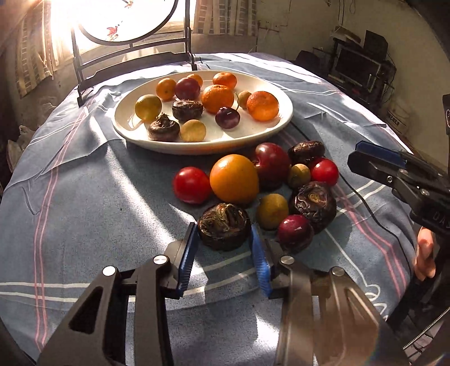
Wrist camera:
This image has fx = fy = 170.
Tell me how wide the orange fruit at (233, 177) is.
Something like 35 mm.
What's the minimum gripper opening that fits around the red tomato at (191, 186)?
Something like 31 mm.
